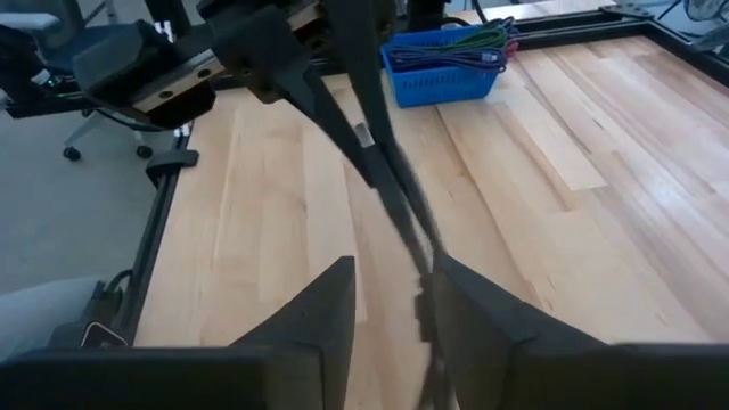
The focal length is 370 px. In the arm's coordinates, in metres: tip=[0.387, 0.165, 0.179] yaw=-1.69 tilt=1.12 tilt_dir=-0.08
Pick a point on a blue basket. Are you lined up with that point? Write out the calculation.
Blue basket: at (434, 85)
Where the gripper would land, going straight down: below the image
Gap right in the image: about 0.069 m
Gap up in the image: about 0.383 m
Image right, in the arm's axes = (cos(yaw), sin(yaw)) = (cos(-1.69), sin(-1.69)) = (-0.119, -0.993)
Image up, in the arm's axes = (-sin(yaw), cos(yaw)) = (0.993, -0.119)
Move = gap right * image right + gap up * image up = 0.069 * (-0.119, -0.993) + 0.383 * (0.993, -0.119) = (0.372, -0.114) m
Goal = tip + move = (0.387, 0.165) + (0.372, -0.114) = (0.759, 0.051) m
Length of the move = sqrt(0.372^2 + (-0.114)^2) = 0.389 m
Lined up (within 0.02 m)? 0.389 >= 0.02, so no
